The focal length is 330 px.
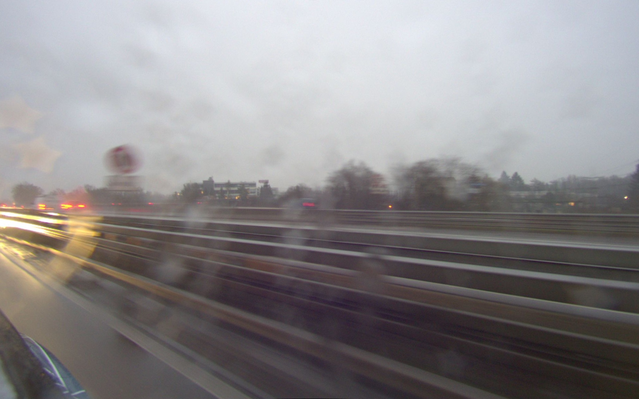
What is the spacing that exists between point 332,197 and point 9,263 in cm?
3707

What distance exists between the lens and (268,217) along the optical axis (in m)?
24.6

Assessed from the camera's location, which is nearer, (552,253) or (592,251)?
(592,251)

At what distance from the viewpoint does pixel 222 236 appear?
7403 mm

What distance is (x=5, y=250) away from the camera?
1145 cm

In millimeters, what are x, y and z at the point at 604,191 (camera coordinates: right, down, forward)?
(13116, -305, 15005)

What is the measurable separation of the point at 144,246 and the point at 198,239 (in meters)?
2.13

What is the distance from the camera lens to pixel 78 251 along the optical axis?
908cm

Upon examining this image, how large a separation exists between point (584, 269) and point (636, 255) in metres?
0.58

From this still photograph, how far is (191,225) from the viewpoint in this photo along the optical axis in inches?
294

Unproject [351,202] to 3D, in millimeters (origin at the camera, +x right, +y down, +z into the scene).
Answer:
(5296, 564, 47196)

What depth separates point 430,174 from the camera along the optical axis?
3319cm

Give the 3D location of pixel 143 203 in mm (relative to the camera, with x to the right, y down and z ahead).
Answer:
(-4586, 151, 8920)

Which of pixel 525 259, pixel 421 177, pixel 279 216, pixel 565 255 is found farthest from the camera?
pixel 421 177

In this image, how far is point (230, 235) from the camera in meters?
7.12

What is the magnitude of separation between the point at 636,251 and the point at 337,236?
310 centimetres

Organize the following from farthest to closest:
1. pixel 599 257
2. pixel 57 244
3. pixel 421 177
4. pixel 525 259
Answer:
pixel 421 177 > pixel 57 244 > pixel 525 259 > pixel 599 257

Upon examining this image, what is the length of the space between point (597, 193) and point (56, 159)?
20.5 metres

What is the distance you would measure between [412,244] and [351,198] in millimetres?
37356

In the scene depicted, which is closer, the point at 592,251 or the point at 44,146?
the point at 592,251

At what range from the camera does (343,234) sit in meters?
4.73

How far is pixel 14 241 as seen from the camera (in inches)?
527
